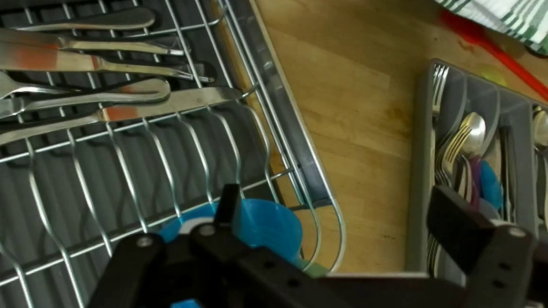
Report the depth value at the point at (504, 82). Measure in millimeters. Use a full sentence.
Looking through the camera, the point at (504, 82) is about 576 mm away.
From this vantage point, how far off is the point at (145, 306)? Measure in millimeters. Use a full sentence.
The camera's distance to the point at (145, 306) comes out to 88 mm.
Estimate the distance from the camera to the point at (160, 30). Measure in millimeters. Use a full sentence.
From the lens, the point at (160, 30) is about 348 mm away.
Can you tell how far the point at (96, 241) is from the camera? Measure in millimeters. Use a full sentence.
The camera's distance to the point at (96, 241) comes out to 302 mm.
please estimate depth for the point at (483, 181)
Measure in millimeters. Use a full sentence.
The distance from the camera to the point at (483, 181) is 491 mm.
